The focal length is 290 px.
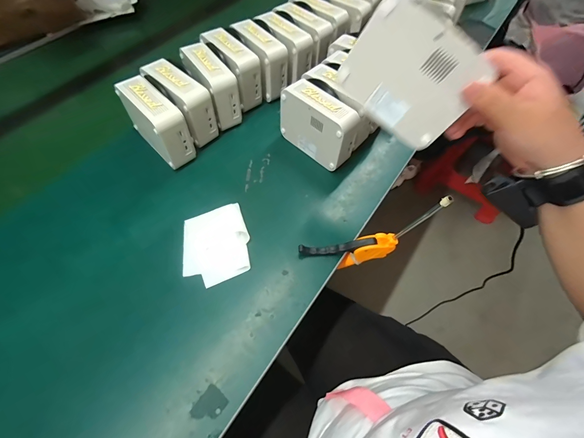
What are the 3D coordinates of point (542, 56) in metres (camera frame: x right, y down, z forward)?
(0.687, -0.446, 0.795)

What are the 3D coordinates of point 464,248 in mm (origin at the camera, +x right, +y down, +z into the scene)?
(753, 129, 1261)

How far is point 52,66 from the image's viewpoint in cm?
72.2

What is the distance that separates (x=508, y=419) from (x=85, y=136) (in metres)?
1.089

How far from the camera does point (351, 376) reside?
457 mm

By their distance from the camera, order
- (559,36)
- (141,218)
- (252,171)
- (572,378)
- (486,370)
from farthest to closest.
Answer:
(486,370)
(559,36)
(252,171)
(141,218)
(572,378)

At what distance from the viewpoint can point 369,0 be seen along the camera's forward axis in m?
0.582

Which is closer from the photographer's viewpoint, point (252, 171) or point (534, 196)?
point (534, 196)

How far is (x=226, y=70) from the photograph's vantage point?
0.461m

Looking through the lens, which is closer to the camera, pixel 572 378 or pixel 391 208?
pixel 572 378

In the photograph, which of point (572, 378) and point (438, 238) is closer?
point (572, 378)

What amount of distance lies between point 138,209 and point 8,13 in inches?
22.87

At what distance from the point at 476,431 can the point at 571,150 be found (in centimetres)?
26.0

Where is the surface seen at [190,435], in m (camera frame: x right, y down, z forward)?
(-0.105, 0.226, 0.302)

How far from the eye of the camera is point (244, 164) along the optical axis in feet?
1.595

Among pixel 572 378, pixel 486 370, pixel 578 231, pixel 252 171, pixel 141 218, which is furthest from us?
pixel 486 370

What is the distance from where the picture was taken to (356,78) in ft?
1.005

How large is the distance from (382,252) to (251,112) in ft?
1.151

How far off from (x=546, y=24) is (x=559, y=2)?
0.050 metres

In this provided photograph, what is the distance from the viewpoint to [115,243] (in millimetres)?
415

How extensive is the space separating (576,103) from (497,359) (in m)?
0.996

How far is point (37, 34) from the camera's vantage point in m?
0.653

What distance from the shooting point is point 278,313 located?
0.369 m
